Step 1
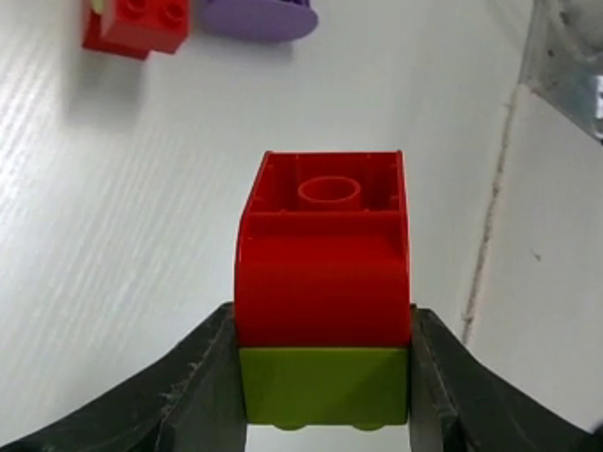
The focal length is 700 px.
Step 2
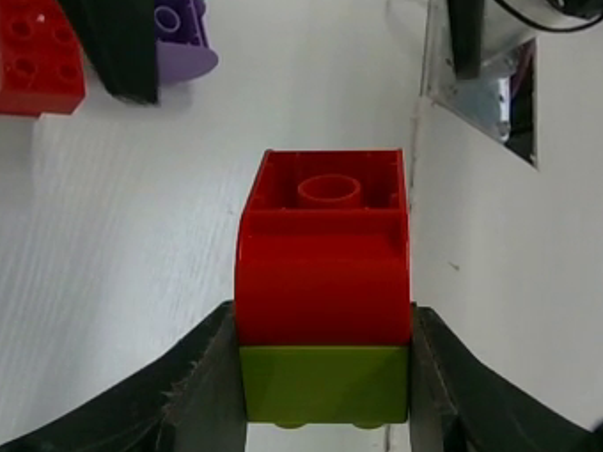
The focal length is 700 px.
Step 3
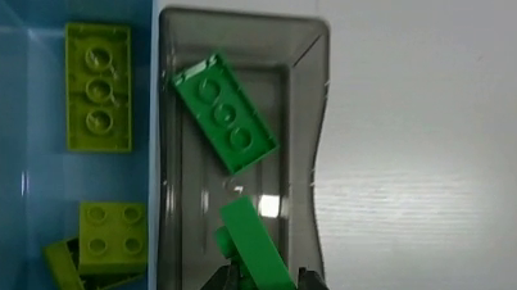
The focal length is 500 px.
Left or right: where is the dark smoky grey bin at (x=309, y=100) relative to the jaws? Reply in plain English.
Measured against the claw, the dark smoky grey bin at (x=309, y=100) lies right.
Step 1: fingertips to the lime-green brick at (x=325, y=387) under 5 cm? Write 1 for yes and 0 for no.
1
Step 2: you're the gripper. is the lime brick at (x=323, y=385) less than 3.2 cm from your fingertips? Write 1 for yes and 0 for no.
1
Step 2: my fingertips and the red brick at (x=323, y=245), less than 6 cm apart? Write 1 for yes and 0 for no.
1
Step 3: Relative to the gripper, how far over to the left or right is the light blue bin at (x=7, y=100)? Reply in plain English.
The TCP must translate sideways to align with the light blue bin at (x=7, y=100), by 13.0 cm to the left.
